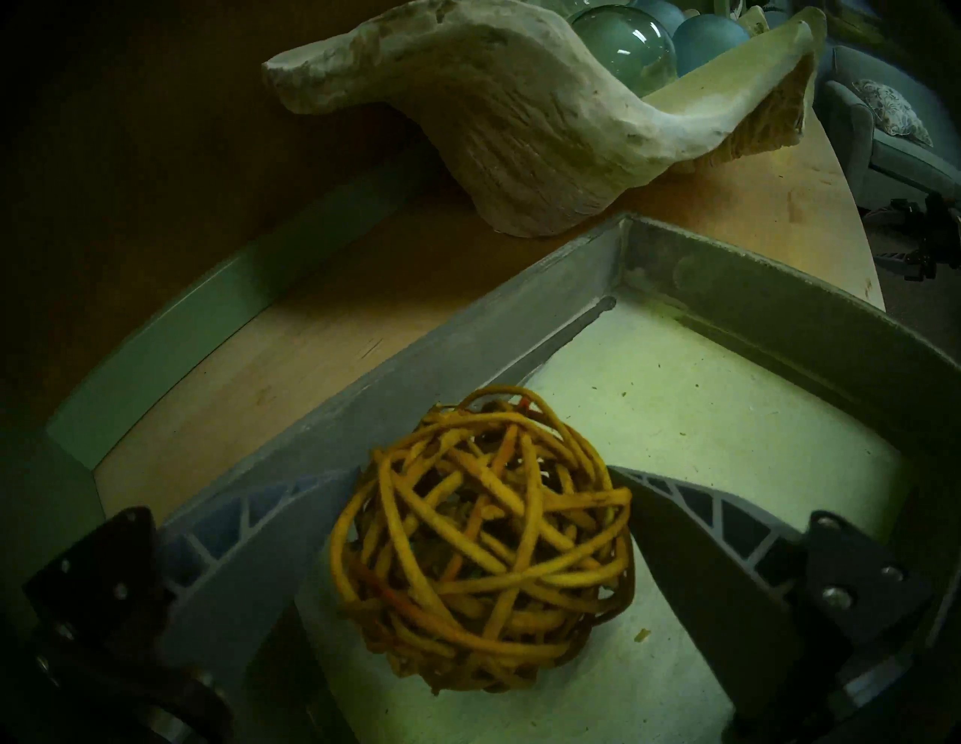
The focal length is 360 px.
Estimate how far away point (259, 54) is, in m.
0.246
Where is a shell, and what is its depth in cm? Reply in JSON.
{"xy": [494, 105], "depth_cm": 15.5}
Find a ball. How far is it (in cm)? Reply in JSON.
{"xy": [485, 540], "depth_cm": 7.8}
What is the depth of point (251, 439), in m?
0.210
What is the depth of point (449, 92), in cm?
16.5
